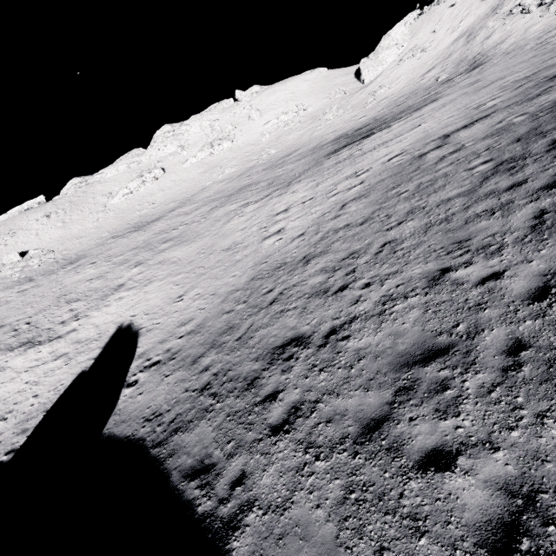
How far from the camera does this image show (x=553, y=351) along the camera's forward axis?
14.5 feet

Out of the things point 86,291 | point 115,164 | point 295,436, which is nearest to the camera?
point 295,436

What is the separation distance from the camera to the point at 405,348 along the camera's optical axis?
615 centimetres

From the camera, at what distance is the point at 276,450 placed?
6.03 metres

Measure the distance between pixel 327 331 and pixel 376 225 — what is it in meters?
5.66

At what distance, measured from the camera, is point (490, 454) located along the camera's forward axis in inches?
153

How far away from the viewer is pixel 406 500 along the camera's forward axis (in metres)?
4.03

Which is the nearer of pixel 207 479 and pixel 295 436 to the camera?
pixel 295 436

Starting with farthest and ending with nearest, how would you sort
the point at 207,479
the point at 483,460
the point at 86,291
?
the point at 86,291, the point at 207,479, the point at 483,460

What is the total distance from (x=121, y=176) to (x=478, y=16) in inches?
2739

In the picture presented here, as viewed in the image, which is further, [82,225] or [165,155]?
[165,155]

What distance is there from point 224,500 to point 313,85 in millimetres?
76266

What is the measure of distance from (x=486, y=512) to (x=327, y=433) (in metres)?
2.72

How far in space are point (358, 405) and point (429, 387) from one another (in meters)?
1.43

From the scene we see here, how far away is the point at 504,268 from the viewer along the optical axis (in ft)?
20.5

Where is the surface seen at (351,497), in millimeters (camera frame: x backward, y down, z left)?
(-4484, 3538, -1184)

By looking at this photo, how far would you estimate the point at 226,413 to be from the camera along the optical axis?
26.1 ft

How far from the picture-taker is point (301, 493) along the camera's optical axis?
5.00 meters

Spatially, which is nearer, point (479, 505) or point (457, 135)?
point (479, 505)

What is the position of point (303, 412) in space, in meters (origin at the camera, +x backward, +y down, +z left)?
(-6.43, 3.10, -0.59)

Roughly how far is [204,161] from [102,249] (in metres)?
29.5

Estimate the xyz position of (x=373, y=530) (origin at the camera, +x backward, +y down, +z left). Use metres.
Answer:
(-3.99, 3.62, -1.36)

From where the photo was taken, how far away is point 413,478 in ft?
13.8
